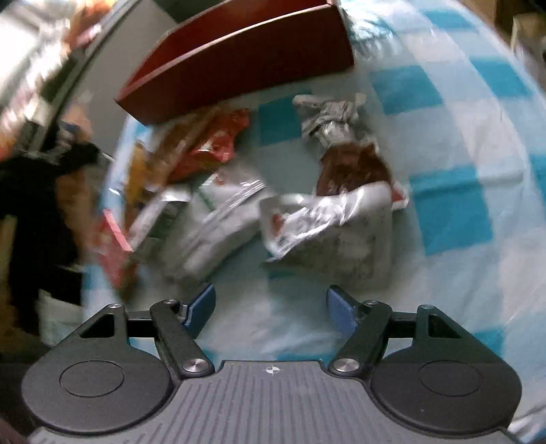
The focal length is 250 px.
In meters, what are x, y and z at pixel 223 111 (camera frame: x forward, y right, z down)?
(0.235, -0.051, -0.123)

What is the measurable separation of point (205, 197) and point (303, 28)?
0.16 metres

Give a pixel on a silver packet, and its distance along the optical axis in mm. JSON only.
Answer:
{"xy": [327, 222], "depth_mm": 130}

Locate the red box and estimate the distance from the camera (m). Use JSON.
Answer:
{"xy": [245, 68], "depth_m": 0.195}

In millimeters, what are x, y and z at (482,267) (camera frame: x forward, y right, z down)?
(118, 131, 22)

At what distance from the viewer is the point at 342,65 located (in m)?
0.18

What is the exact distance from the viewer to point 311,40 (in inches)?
6.19

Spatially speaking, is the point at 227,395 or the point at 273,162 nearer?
the point at 227,395

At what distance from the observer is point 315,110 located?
19.2 cm

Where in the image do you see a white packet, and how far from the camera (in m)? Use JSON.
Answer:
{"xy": [222, 218], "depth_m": 0.183}

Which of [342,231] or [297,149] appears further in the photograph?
[297,149]

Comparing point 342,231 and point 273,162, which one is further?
point 273,162

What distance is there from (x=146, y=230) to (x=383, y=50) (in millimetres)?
277

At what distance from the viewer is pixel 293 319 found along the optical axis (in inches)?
6.54

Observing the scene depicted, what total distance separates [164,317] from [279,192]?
13.2 cm

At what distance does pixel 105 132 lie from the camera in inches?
17.89

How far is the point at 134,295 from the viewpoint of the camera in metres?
0.23

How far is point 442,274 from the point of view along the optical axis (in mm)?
130

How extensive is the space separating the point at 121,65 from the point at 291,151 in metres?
0.61

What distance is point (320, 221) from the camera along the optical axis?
134 millimetres
